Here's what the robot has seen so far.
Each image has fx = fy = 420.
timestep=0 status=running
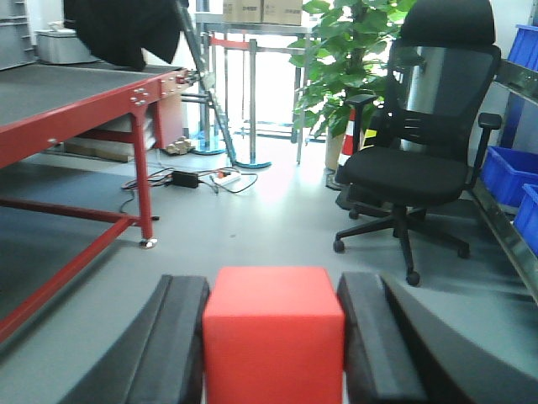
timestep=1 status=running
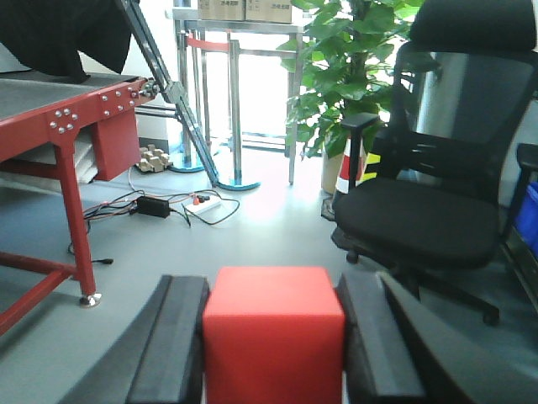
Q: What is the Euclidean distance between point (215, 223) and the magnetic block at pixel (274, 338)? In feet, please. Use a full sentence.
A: A straight line from point (215, 223) to the magnetic block at pixel (274, 338) would be 6.9 ft long.
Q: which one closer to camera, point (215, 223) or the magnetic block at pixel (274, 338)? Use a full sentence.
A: Comparing how far point (215, 223) and the magnetic block at pixel (274, 338) are from the camera, the nearer is the magnetic block at pixel (274, 338).
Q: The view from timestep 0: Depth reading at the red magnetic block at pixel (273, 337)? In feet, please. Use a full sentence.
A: The red magnetic block at pixel (273, 337) lies at roughly 0.3 ft from the camera.
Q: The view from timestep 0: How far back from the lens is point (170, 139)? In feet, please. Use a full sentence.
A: In camera coordinates, point (170, 139) has a depth of 6.9 ft.
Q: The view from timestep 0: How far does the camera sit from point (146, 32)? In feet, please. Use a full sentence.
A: The depth of point (146, 32) is 6.4 ft.
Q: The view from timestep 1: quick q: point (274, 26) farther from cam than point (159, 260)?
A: Yes.
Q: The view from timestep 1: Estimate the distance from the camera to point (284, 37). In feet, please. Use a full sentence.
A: The depth at point (284, 37) is 8.5 ft.
